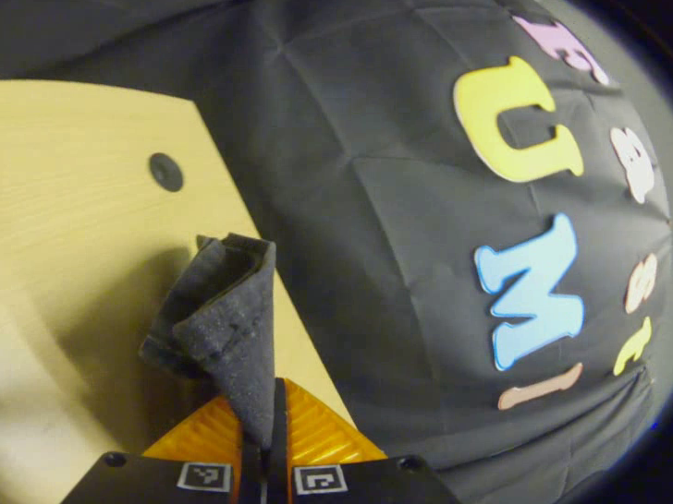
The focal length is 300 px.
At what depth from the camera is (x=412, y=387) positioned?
0.62 metres

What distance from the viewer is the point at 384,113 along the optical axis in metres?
0.47

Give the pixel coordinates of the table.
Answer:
[22,226]

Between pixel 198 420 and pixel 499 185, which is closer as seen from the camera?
pixel 198 420

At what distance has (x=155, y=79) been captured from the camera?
15.75 inches

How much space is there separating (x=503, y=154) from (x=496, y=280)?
0.945ft

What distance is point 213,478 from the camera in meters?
0.05

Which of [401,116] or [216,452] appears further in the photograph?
[401,116]

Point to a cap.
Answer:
(165, 172)

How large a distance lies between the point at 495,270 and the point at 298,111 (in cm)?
51.5

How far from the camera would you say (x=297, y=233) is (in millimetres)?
561

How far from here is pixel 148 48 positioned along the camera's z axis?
1.082 feet

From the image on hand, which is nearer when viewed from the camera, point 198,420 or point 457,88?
point 198,420

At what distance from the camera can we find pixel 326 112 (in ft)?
1.57

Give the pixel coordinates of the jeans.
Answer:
(226, 317)

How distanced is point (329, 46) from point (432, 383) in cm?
81.7

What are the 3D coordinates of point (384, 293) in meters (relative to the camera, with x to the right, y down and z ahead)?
(0.098, 0.092, 0.586)

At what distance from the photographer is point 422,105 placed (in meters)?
0.46

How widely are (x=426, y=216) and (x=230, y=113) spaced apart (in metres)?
0.43

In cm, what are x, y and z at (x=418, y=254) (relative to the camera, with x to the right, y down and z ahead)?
(16.3, 0.4, 57.0)
